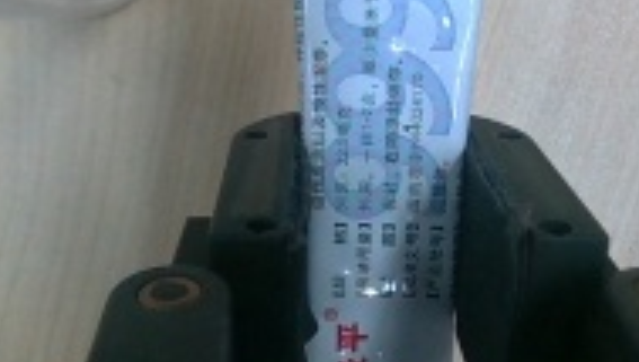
1. depth of the white ointment tube at pixel x=387, y=89
No need to be exact.
80 mm
2. depth of the spot at pixel x=62, y=21
No need to be exact.
190 mm
3. depth of the spot at pixel x=606, y=109
No need to be exact.
187 mm
